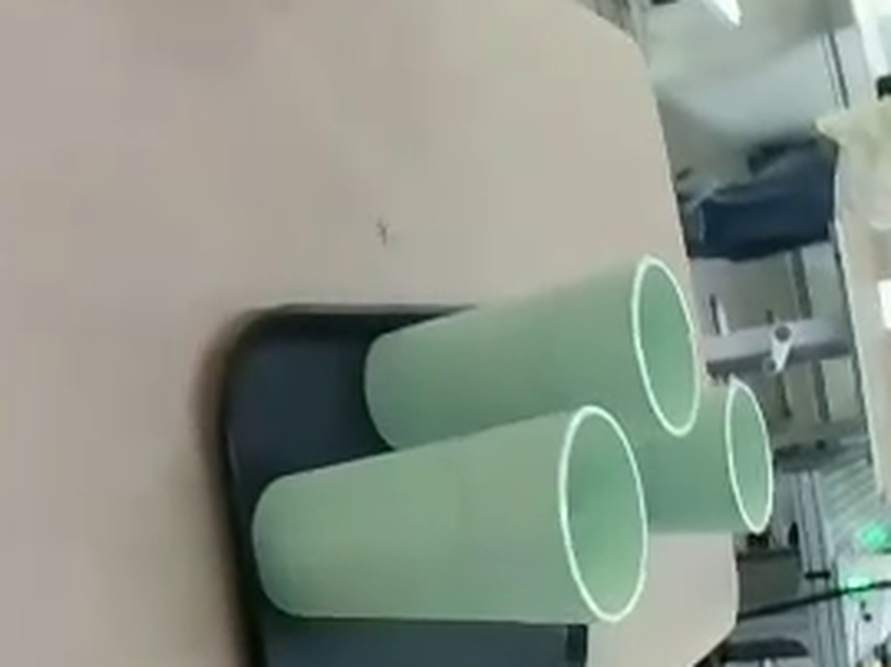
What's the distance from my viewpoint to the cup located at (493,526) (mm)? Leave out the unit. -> 450
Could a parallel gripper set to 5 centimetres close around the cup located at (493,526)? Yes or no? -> no
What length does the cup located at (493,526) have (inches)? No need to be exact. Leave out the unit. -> 7
